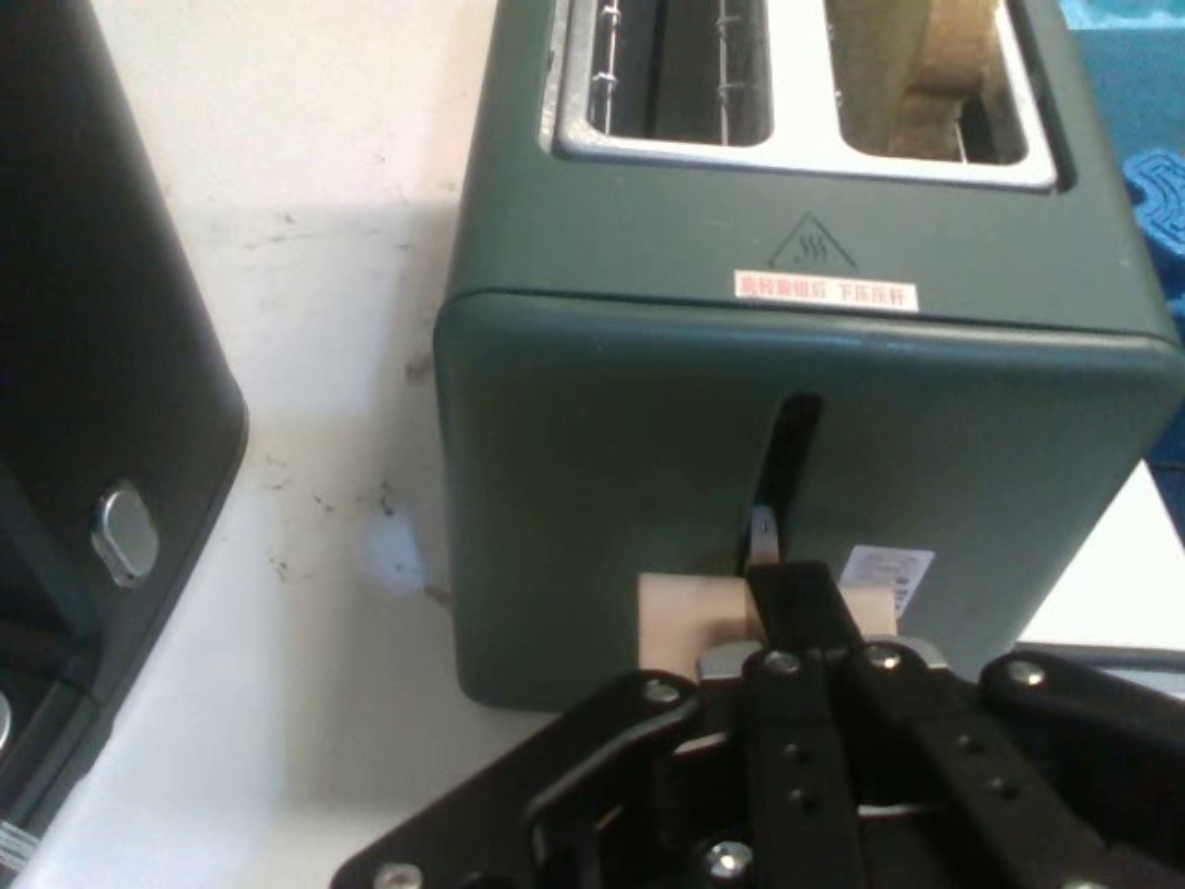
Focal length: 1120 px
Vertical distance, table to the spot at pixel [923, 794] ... 0.173 m
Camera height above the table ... 0.286 m
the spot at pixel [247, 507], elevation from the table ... 0.000 m
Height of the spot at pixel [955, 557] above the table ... 0.097 m
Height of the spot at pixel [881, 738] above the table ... 0.166 m
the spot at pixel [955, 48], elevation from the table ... 0.161 m
